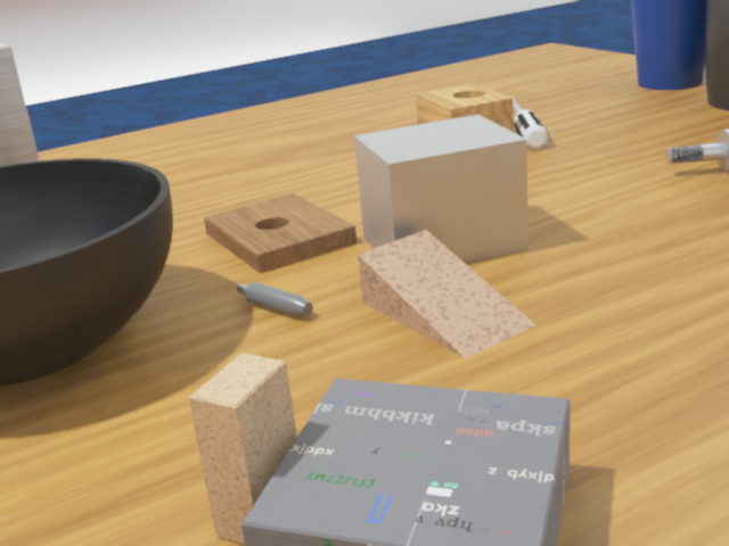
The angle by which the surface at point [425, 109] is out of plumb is 0 degrees.
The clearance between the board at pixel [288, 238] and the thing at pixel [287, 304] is 0.030 m.
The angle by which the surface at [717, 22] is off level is 89 degrees.
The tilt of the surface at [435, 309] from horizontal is 19 degrees.
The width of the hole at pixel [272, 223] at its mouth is 0.021 m.
